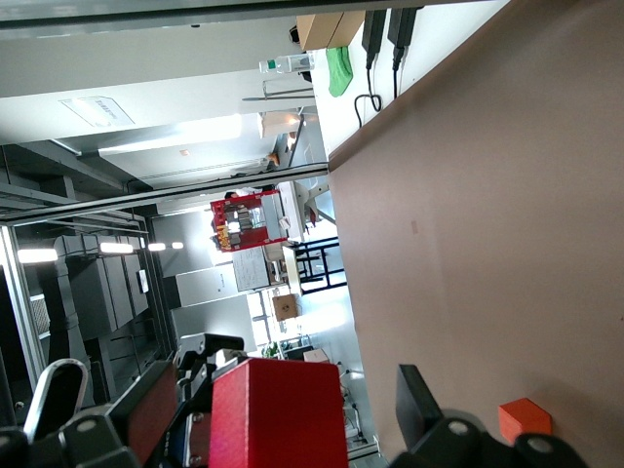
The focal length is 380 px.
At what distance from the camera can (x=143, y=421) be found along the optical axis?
122 mm

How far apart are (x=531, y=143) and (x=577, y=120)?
2.75 inches

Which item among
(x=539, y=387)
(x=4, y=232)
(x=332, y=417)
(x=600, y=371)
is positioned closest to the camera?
(x=332, y=417)

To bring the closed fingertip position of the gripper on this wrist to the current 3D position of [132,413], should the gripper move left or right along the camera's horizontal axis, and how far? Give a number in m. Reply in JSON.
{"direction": "left", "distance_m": 0.045}

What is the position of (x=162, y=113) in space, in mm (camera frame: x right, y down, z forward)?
(-1268, -1017, 3125)

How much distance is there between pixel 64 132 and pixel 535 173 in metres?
3.668

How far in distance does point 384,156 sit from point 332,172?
0.509 m

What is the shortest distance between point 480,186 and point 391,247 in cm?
43.8

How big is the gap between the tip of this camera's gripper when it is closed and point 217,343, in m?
0.144

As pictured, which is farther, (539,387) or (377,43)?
(377,43)

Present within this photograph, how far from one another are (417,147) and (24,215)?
4.516 ft

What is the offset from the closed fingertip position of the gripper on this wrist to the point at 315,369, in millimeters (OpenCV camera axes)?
(11, 7, 25)

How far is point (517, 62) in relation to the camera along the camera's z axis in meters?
0.479

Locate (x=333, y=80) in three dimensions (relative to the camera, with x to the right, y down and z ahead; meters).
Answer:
(0.060, -0.483, 1.170)

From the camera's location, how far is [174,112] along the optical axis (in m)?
3.143

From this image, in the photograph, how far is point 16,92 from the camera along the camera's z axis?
2.471 metres

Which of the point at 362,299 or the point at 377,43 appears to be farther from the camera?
the point at 362,299

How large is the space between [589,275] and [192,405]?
17.53 inches

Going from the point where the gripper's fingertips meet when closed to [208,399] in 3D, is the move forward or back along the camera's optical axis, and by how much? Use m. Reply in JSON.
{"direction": "forward", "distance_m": 0.096}

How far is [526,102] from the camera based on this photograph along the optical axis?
1.565 ft

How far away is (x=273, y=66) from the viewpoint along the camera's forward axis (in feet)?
4.733

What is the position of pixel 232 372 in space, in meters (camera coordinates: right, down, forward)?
(-0.044, 0.073, 0.200)

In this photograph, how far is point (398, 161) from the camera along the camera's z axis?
0.881m

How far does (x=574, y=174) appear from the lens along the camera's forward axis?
0.428 metres

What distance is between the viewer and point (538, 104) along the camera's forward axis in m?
0.459

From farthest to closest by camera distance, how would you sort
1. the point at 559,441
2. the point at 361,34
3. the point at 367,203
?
the point at 367,203, the point at 361,34, the point at 559,441

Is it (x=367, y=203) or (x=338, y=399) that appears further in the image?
(x=367, y=203)
